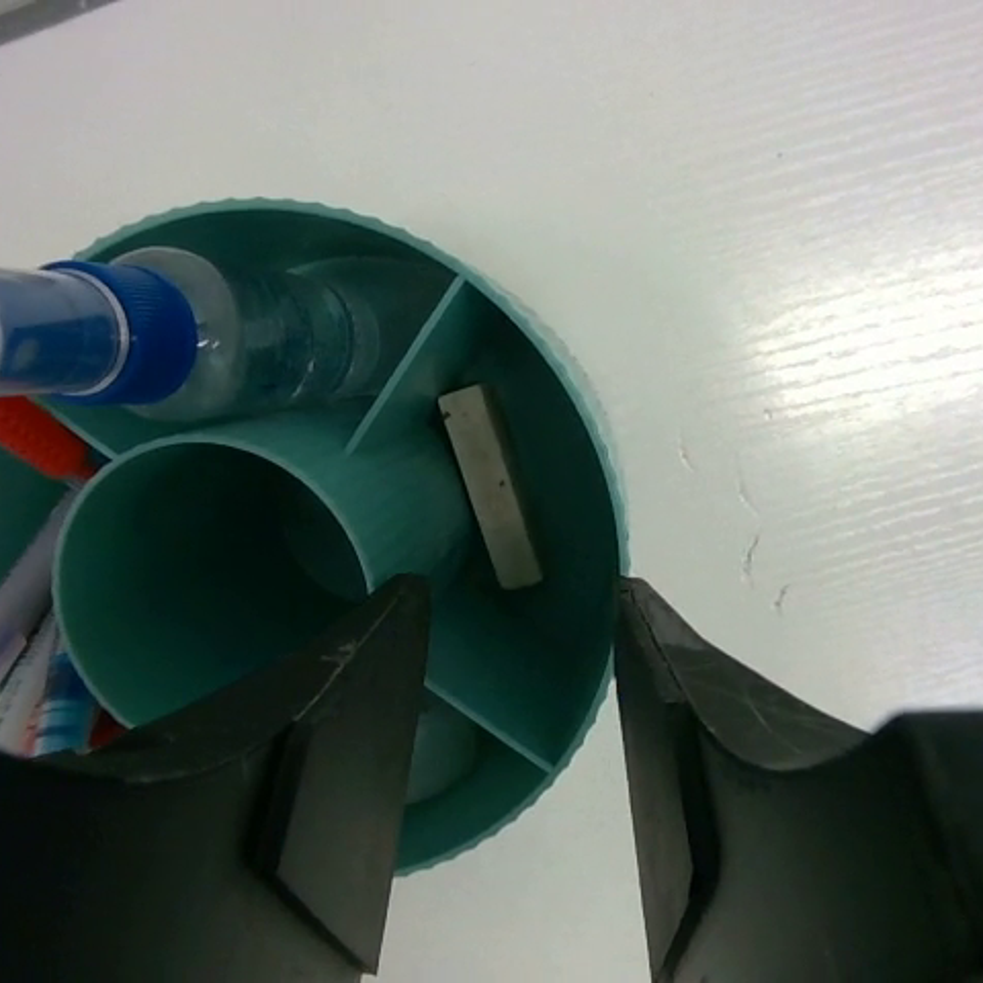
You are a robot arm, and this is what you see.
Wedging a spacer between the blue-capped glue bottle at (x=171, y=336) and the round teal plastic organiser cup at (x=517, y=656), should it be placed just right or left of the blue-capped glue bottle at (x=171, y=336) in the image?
right
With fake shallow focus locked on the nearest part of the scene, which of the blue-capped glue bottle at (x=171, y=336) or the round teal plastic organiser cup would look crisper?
the blue-capped glue bottle
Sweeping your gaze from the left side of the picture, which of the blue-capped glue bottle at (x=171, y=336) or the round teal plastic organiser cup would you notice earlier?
the blue-capped glue bottle
